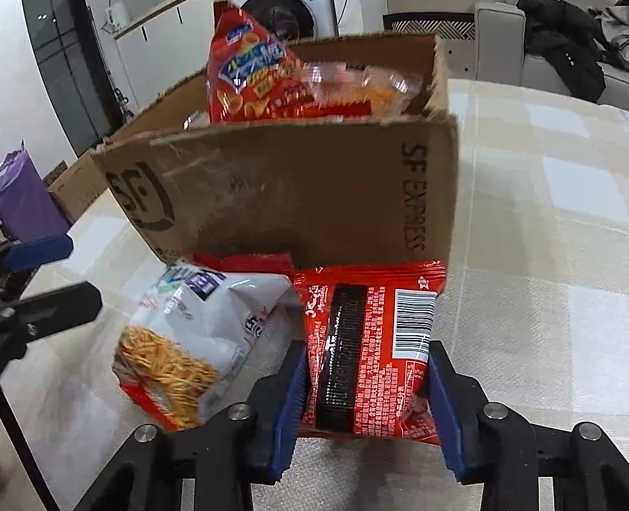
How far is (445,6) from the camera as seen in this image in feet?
6.187

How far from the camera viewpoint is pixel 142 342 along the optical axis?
143 millimetres

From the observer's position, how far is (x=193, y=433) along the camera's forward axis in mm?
75

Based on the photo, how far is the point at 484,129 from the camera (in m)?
0.310

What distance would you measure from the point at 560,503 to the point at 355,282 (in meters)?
0.104

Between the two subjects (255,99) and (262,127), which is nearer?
(262,127)

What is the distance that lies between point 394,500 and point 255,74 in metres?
0.235

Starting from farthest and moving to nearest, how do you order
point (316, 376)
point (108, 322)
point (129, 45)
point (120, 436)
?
point (129, 45) > point (108, 322) > point (120, 436) > point (316, 376)

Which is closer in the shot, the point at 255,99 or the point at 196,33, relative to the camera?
the point at 255,99

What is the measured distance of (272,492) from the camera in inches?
4.94

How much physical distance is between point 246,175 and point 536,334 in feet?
0.574

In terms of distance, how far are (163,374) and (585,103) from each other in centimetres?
62.5

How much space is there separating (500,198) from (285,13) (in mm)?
1884

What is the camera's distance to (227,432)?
0.070 meters

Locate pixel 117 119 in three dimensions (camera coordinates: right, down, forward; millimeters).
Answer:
(-1835, -1223, 2389)

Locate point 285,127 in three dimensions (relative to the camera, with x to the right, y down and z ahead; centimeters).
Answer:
(-1.3, -5.0, 12.0)

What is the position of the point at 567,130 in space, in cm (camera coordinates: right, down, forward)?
(30.1, -16.1, 29.0)

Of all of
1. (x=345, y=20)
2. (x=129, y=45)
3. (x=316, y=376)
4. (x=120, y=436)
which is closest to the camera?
(x=316, y=376)

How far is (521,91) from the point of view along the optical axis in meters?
0.388

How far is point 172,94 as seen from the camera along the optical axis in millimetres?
221

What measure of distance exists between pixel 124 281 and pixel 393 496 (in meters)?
0.267

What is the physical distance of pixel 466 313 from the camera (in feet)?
0.556

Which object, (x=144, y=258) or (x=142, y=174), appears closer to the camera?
(x=142, y=174)
